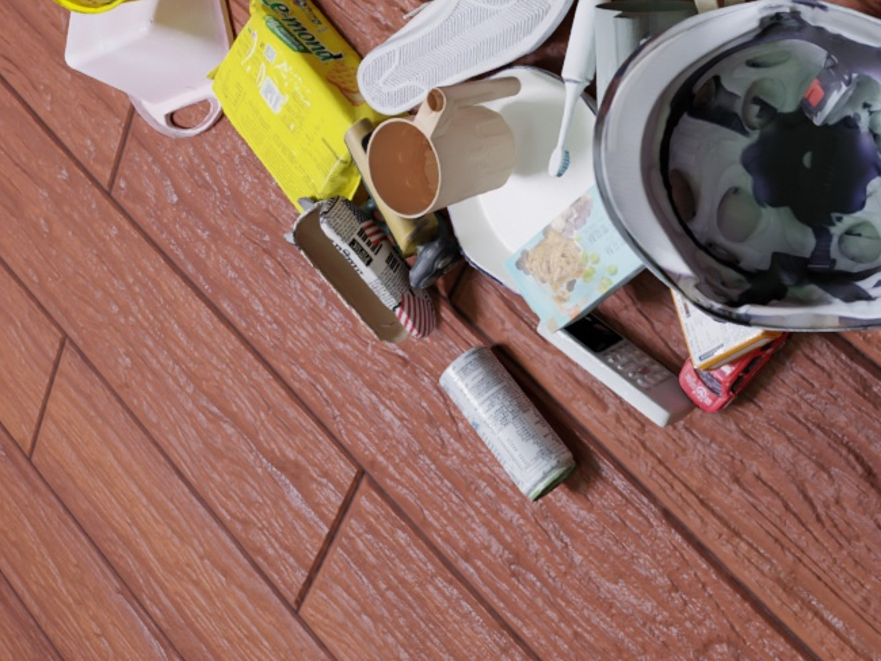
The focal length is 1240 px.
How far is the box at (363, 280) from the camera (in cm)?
117.2
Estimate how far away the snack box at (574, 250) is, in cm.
100.6
